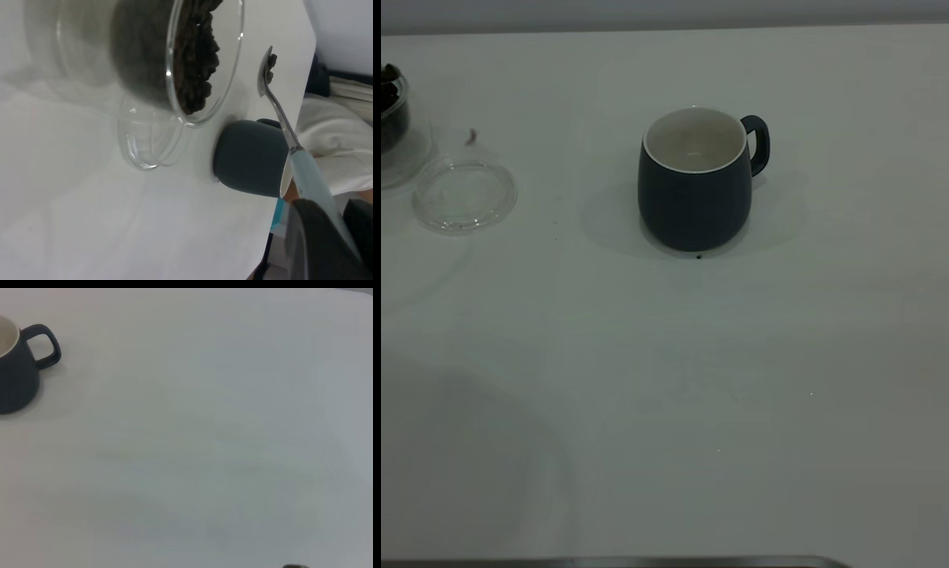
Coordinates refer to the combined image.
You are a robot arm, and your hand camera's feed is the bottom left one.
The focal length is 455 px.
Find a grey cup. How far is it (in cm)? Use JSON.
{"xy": [4, 370], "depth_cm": 48.9}
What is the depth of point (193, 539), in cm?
48.5
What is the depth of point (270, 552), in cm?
48.5
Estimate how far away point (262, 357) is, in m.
0.626
